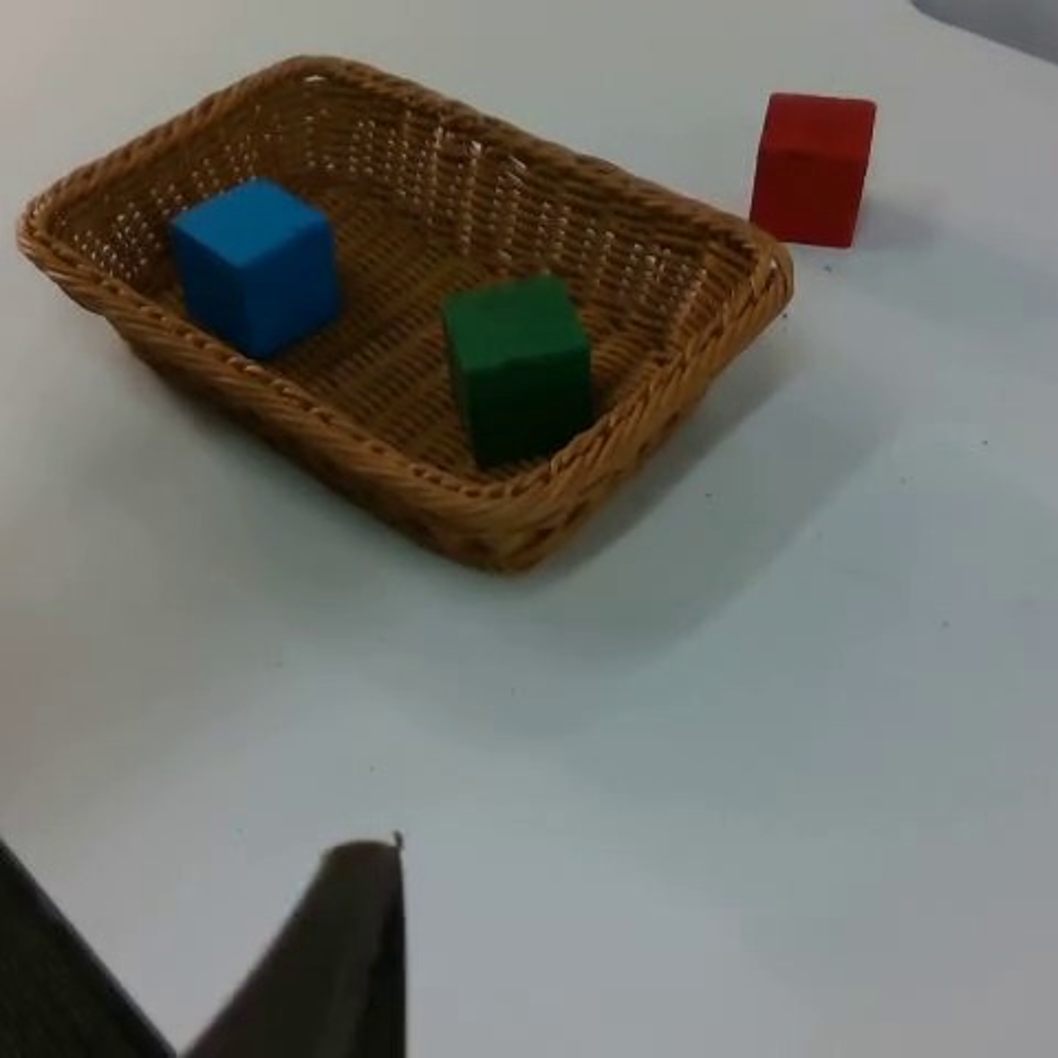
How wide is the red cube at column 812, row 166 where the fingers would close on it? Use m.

0.049 m

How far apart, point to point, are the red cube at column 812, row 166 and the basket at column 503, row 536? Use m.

0.256 m

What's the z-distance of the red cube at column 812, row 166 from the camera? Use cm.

60.9 cm

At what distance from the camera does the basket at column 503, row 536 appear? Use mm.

482 mm

